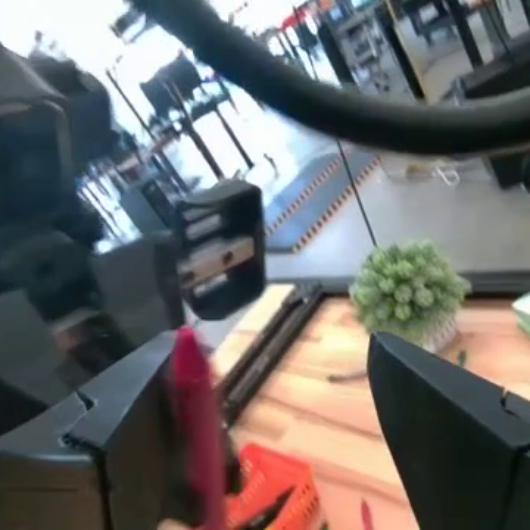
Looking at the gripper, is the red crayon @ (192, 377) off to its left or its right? My answer: left.
